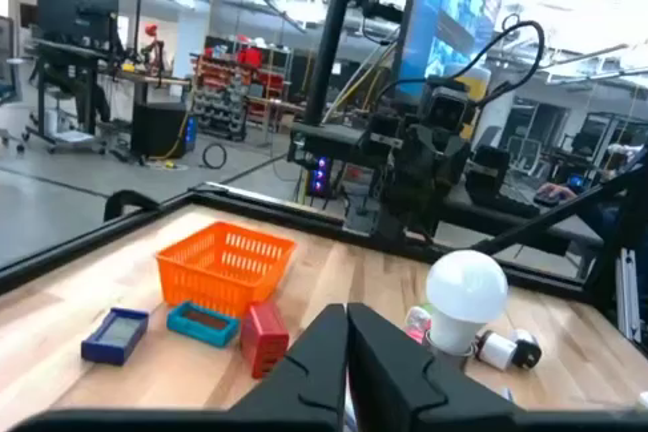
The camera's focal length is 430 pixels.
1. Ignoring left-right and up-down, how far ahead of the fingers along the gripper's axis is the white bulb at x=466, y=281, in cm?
18.3cm
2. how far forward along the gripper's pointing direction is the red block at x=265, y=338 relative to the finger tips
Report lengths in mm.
214mm
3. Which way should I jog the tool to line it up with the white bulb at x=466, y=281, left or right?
right
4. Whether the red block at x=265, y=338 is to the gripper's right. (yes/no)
no
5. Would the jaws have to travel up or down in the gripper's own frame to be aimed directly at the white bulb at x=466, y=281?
down
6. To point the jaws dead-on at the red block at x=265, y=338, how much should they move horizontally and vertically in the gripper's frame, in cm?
left: 4.7cm / down: 14.2cm
